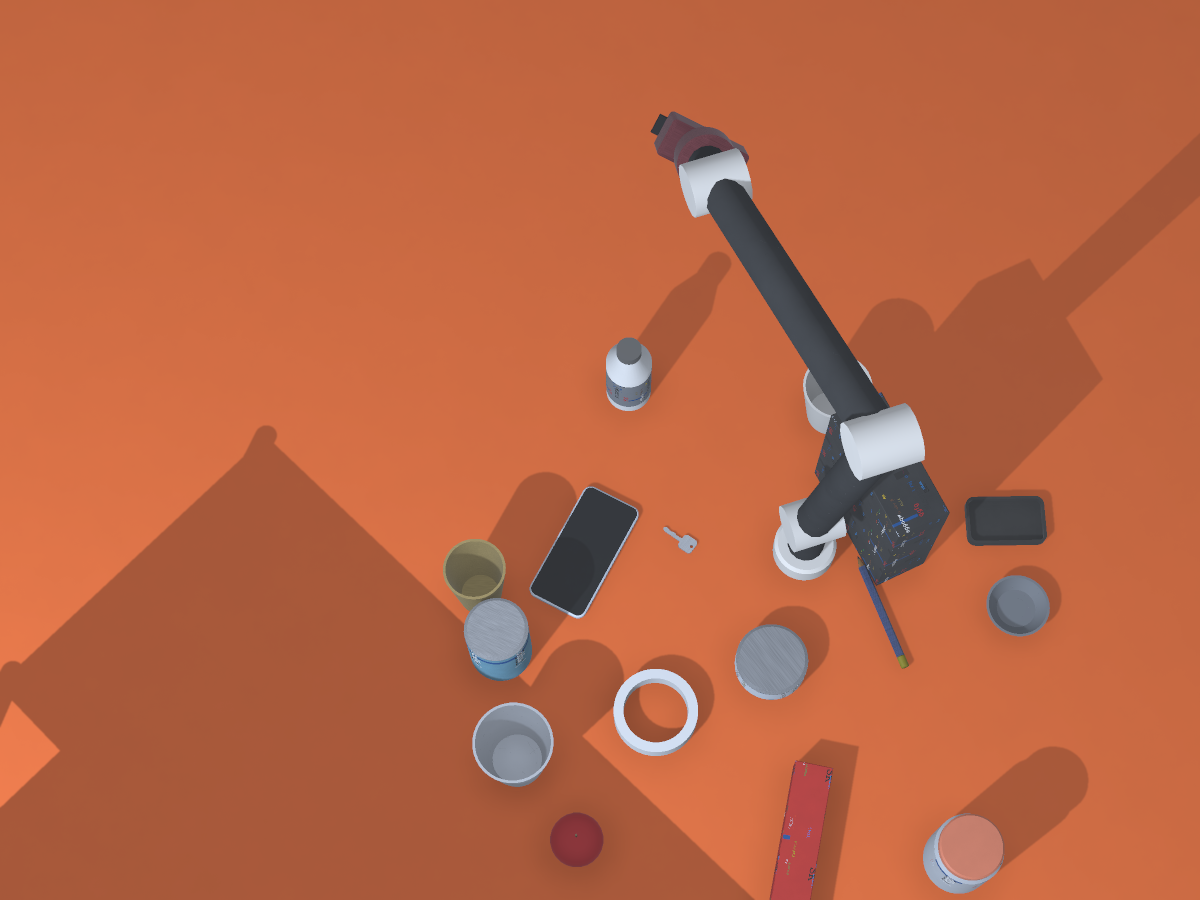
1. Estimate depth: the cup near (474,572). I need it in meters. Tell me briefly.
The camera is separated from the cup near (474,572) by 2.35 metres.
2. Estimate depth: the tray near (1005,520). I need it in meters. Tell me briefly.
The camera is separated from the tray near (1005,520) by 2.38 metres.
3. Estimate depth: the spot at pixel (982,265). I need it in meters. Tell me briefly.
The camera is separated from the spot at pixel (982,265) by 2.50 metres.
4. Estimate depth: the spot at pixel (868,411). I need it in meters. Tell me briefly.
The camera is separated from the spot at pixel (868,411) by 1.81 metres.
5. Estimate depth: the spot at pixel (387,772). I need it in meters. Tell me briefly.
The camera is separated from the spot at pixel (387,772) by 2.29 metres.
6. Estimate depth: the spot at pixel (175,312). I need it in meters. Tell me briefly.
The camera is separated from the spot at pixel (175,312) by 2.49 metres.
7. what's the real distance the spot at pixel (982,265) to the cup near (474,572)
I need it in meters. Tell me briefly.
Straight-line distance, the spot at pixel (982,265) to the cup near (474,572): 0.76 metres.
